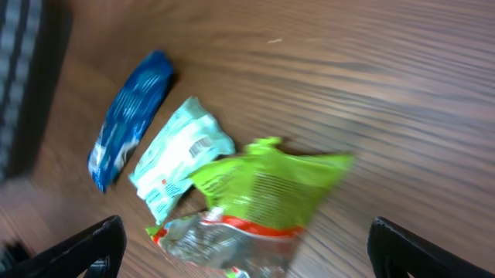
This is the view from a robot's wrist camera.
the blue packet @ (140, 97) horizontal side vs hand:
Left.
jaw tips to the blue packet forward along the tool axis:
0.205 m.
